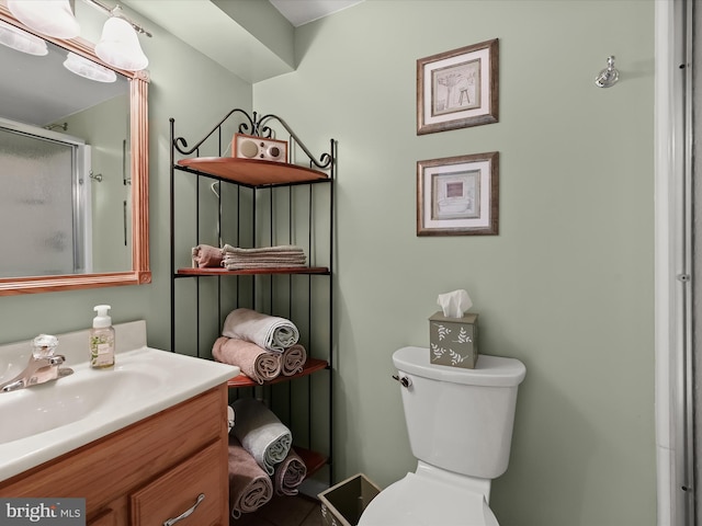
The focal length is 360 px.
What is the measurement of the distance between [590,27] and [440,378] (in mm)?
1275

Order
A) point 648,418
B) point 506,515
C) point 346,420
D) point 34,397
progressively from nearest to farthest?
point 34,397 → point 648,418 → point 506,515 → point 346,420

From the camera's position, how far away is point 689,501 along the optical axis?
3.34ft

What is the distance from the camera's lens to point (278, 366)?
1.40 metres

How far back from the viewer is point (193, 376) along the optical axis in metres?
1.03

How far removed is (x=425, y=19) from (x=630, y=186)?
3.29 ft

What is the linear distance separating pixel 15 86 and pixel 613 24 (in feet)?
5.99

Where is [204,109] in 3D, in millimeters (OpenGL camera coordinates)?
(-655, 689, -1593)

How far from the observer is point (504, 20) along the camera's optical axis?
1.31m

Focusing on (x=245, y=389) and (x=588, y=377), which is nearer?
(x=588, y=377)

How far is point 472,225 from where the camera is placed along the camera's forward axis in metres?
1.37

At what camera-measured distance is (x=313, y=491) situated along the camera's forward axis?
1716 millimetres

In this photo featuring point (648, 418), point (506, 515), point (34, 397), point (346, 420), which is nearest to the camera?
point (34, 397)

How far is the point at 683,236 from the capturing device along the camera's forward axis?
101cm

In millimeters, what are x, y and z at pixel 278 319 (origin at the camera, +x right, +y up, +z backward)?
(-297, -230, -1450)

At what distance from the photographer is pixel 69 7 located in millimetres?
1009

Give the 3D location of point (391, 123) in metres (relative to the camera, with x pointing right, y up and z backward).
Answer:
(0.17, 0.60, -1.52)

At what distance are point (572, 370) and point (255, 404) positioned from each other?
1.28 m

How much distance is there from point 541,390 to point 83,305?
1603 millimetres

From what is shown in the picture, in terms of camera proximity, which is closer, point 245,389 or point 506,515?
point 506,515

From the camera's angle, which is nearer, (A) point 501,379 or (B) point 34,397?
(B) point 34,397

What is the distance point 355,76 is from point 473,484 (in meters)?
1.69

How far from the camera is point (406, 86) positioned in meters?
1.49
